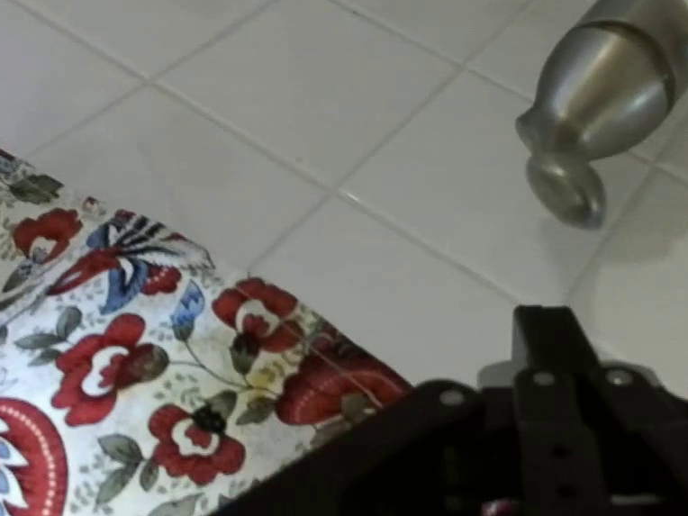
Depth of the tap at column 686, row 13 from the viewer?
232 mm.
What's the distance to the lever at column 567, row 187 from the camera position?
235 mm.
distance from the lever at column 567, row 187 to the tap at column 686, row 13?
79 mm.
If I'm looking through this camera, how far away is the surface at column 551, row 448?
95 mm.
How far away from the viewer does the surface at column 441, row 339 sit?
255 mm.
